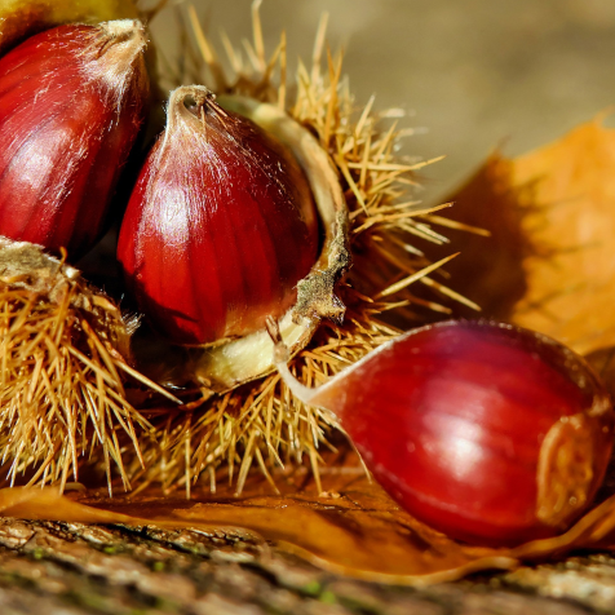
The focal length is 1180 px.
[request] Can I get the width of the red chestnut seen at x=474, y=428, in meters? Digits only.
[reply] 0.02
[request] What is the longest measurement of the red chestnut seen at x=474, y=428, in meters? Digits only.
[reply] 0.03
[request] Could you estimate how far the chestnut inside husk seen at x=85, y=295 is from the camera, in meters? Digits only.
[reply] 0.13
